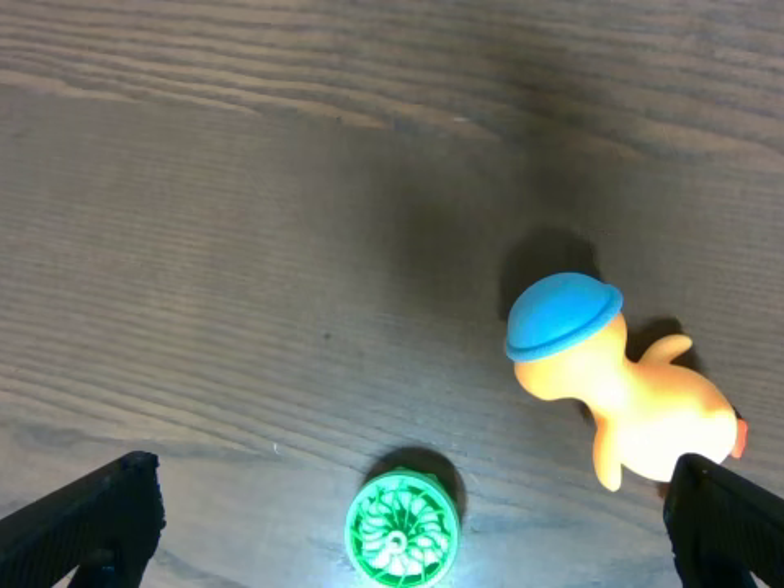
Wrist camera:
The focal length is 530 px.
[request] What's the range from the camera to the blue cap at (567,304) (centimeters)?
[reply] That's 21 cm.
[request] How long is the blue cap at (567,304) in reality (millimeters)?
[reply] It's about 47 mm long.
